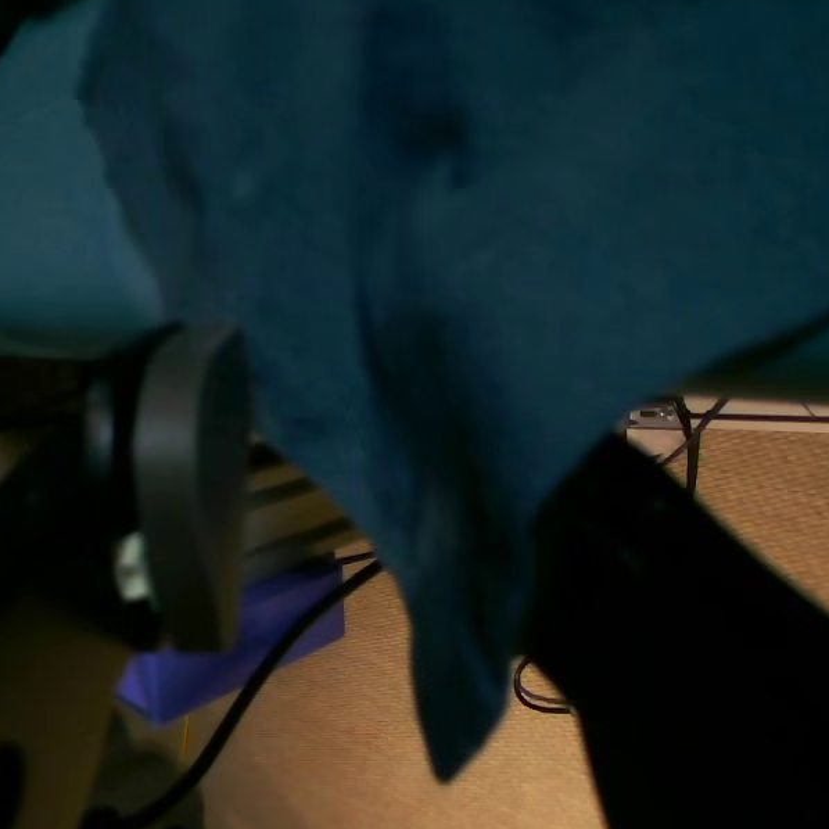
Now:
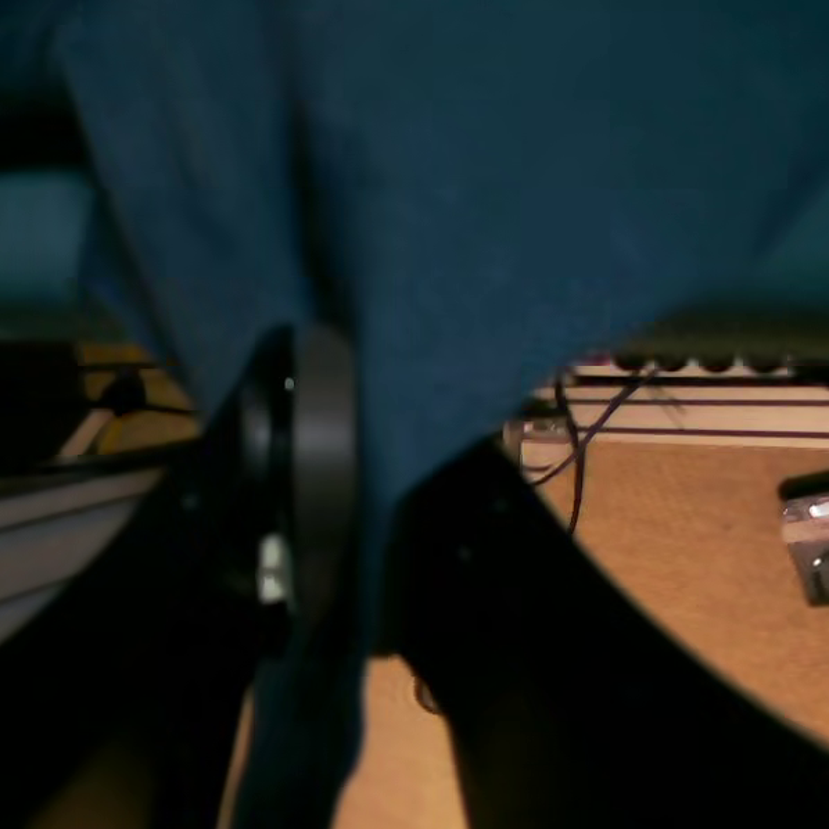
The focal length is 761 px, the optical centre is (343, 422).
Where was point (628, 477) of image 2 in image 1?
[749, 468]
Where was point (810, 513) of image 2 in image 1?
out of view
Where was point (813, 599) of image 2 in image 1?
out of view
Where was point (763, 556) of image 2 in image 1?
out of view
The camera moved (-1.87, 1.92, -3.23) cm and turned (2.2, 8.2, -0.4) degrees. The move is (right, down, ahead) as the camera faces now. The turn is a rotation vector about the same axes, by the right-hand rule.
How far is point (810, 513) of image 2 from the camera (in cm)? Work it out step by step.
Same point in image 1: out of view, so can't triangulate
Estimated depth ≈ 77.8 cm
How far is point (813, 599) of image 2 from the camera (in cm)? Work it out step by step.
Same point in image 1: out of view, so can't triangulate
Estimated depth ≈ 78.3 cm
